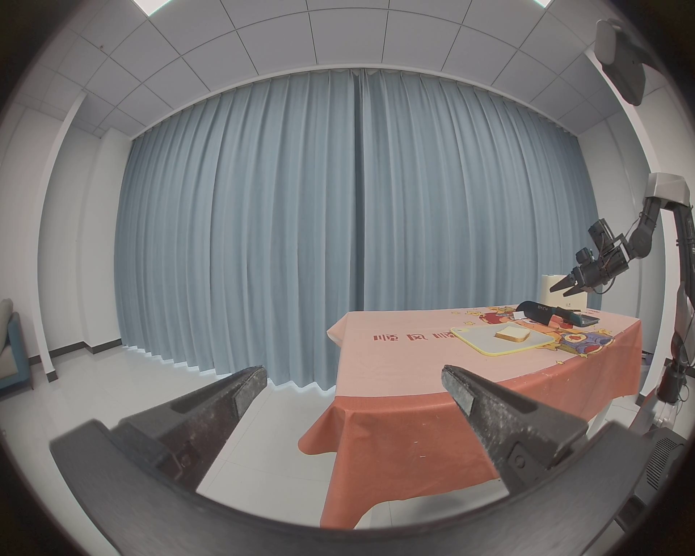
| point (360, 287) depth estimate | 1.27 meters |
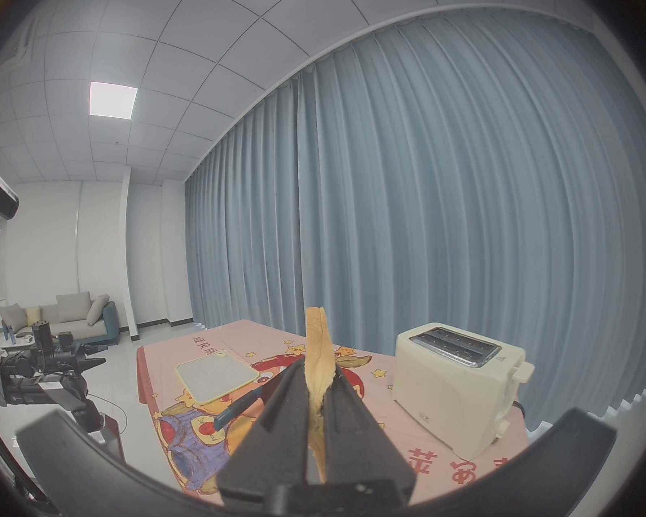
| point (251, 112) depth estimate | 1.78 meters |
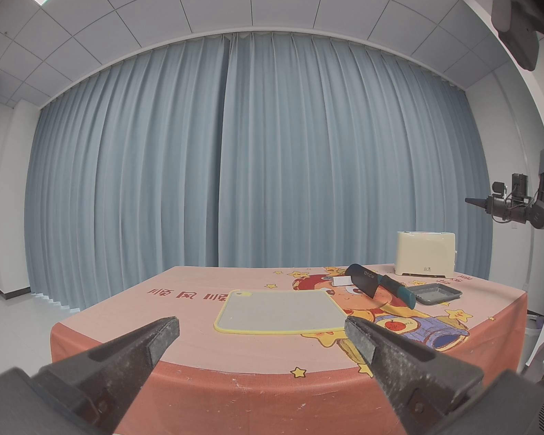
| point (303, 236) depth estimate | 1.24 meters |
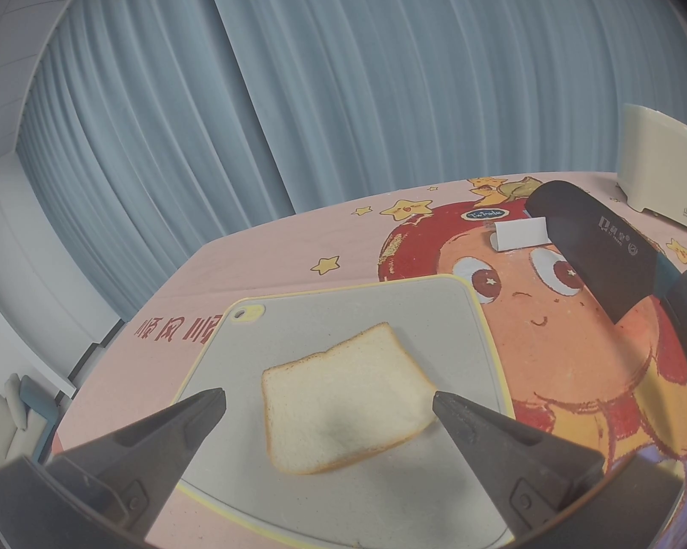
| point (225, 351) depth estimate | 0.19 meters |
